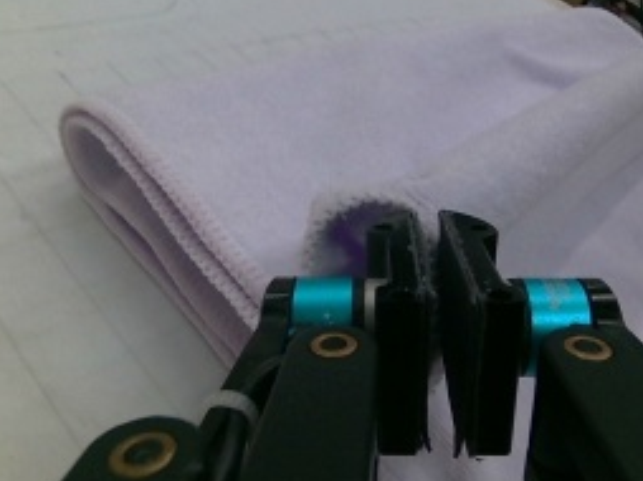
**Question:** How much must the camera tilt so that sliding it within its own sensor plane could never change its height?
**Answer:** Around 46°.

